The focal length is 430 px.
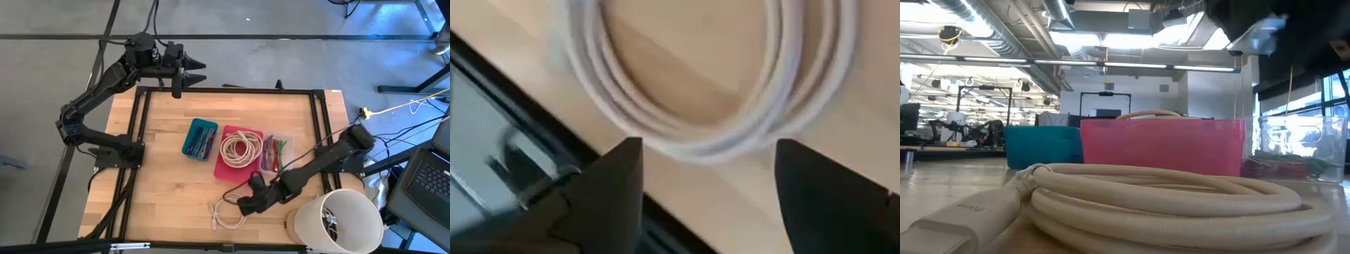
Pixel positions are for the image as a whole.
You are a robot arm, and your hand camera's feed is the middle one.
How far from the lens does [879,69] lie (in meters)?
0.169

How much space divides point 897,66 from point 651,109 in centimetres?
12.1

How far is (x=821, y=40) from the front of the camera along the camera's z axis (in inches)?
6.87

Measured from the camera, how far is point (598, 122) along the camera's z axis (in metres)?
0.270

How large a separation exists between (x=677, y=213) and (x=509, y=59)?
15.8 centimetres

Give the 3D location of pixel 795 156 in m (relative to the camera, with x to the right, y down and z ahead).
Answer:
(0.027, 0.006, 0.095)

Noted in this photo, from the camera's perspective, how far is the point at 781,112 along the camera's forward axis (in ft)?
0.640

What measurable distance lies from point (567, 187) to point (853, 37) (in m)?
0.136

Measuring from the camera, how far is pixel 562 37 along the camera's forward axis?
231 millimetres

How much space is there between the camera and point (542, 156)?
30.5 centimetres

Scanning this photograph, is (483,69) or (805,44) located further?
(483,69)

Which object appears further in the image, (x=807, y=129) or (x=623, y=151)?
(x=807, y=129)

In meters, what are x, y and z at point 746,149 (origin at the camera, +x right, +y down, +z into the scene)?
(0.034, 0.010, 0.208)

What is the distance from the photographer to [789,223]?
10.0 centimetres

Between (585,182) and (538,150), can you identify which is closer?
(585,182)

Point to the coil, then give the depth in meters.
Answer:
(702,20), 0.201 meters

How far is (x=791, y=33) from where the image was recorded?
17.5 cm

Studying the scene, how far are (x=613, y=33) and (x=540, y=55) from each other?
0.071 meters
